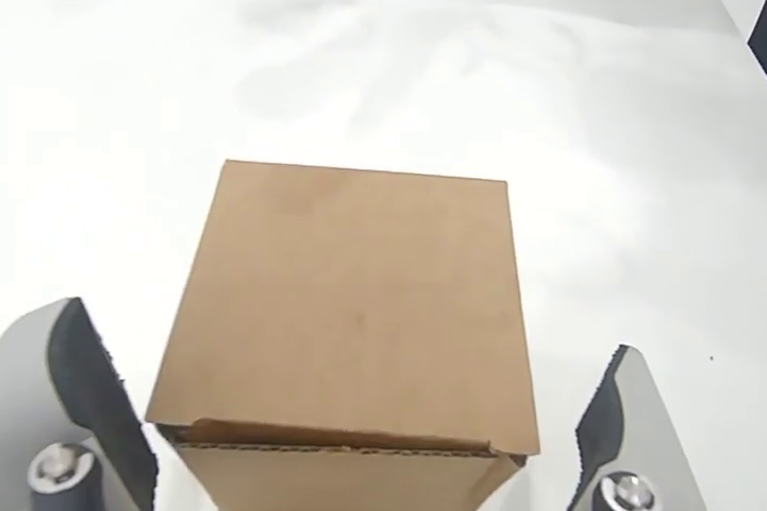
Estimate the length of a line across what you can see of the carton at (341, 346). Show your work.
Actual span ≈ 8.2 cm
Endpoints: (170, 334), (529, 361)
Span in pixels = √((529 − 170)² + (361 − 334)²) = 360 px
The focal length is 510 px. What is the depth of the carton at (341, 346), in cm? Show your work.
Depth = focal length × actual span / span in pixels = 510 × 8.2 / 360 = 11.6 cm
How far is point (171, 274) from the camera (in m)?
0.229
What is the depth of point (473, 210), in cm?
13.9
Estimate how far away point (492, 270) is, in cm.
12.9
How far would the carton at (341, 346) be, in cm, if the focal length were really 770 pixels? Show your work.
Depth = focal length × actual span / span in pixels = 770 × 8.2 / 360 = 17.5 cm
